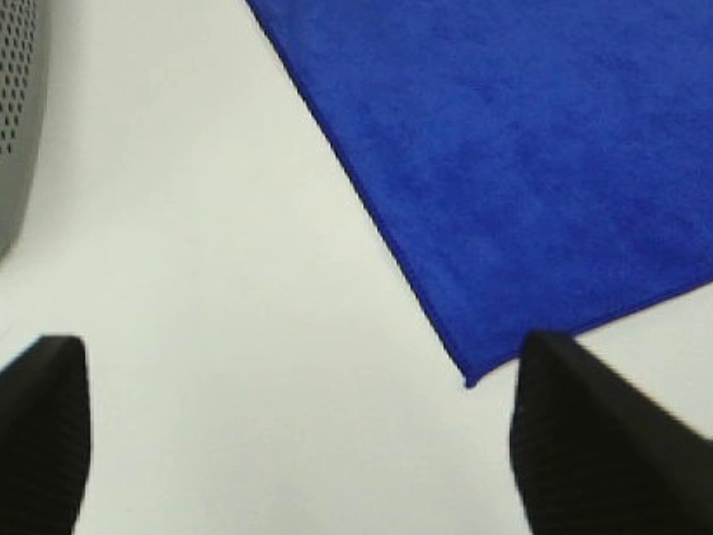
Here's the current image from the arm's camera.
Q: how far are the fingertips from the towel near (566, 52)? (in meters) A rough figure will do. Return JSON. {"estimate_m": 0.44}
